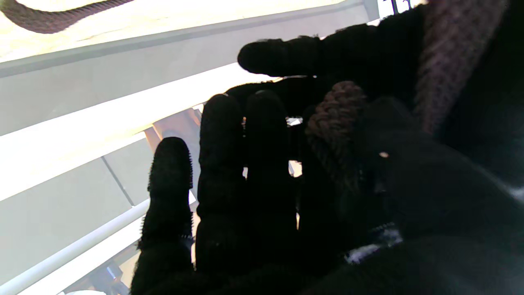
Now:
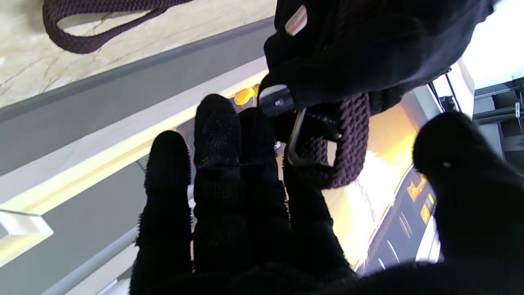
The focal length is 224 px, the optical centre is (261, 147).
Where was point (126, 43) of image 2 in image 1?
[105, 20]
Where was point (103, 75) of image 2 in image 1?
[73, 52]
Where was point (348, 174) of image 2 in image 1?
moved
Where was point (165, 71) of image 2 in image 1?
[148, 57]
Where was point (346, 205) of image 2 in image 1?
hidden
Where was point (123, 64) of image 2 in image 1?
[99, 42]
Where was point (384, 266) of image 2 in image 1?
hidden
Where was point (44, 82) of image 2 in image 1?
out of view
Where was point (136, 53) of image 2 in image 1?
[117, 32]
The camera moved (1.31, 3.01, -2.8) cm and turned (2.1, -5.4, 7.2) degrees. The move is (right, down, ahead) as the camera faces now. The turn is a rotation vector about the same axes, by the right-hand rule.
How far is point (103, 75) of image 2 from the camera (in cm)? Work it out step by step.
Match in image 1: (73, 52)
Lens distortion: small
Corrected for the turn = (73, 52) rotated by (-2.1, 5.4, -7.2) degrees = (100, 89)
Disparity in y = 89 − 75 = 14 px
Pixels from centre = 89 − 147 = -58 px
Depth = (focal length × move down − pixels from centre × move ahead) ÷ disparity = (224 × 3.01 − (-58) × (-2.8)) ÷ 14 = (674.24 − 162.4) ÷ 14 = 511.84 ÷ 14 = 36.6 cm
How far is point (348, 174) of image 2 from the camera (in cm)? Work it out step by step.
Match in image 1: it moved, so can't triangulate
Depth by eye ≈ 10.9 cm
